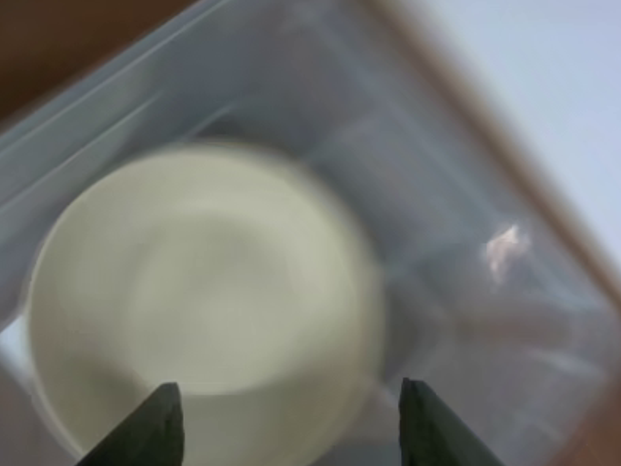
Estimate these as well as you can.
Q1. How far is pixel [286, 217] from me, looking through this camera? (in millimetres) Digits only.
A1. 339

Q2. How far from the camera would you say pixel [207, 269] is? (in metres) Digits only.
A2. 0.328

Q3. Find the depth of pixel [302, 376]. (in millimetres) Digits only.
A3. 334

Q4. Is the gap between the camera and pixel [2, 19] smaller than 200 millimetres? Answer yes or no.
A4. No

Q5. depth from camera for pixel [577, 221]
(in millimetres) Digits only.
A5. 449

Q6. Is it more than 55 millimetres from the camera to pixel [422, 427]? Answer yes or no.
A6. Yes

